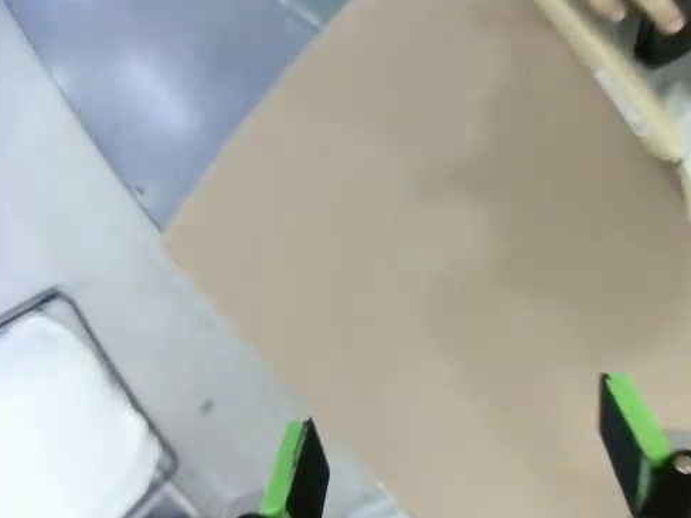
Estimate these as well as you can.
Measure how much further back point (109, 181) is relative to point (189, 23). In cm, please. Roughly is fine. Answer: Approximately 32 cm
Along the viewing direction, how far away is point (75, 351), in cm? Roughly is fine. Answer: Approximately 213 cm
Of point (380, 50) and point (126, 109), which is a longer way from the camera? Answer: Point (126, 109)
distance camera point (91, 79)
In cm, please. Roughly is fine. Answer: Approximately 171 cm
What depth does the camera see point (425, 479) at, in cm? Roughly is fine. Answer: Approximately 53 cm
